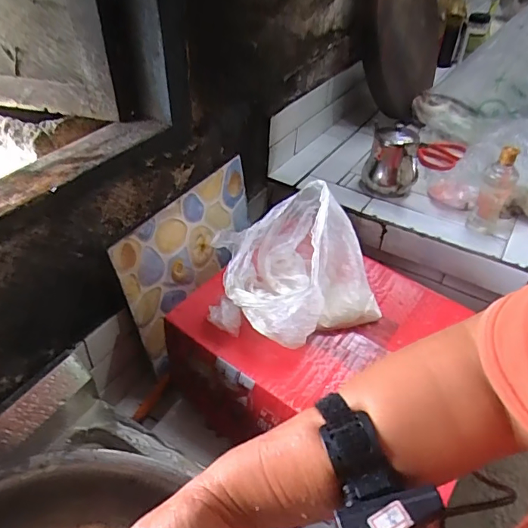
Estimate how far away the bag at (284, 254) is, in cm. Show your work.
Endpoints: (208, 314), (363, 262)
Actual size ≈ 22.0 cm
Size in the image = sqrt((363 - 208)^2 + (314 - 262)^2) = 163 px
Focal length ≈ 470 px
Distance = focal length * actual size / size in the image = 470 * 22.0 / 163 = 63.4 cm
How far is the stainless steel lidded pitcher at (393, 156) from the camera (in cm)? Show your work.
Endpoints: (396, 124), (396, 198)
Actual size ≈ 13.3 cm
Size in the image = 198 - 124 = 74 px
Distance = focal length * actual size / size in the image = 470 * 13.3 / 74 = 84.5 cm
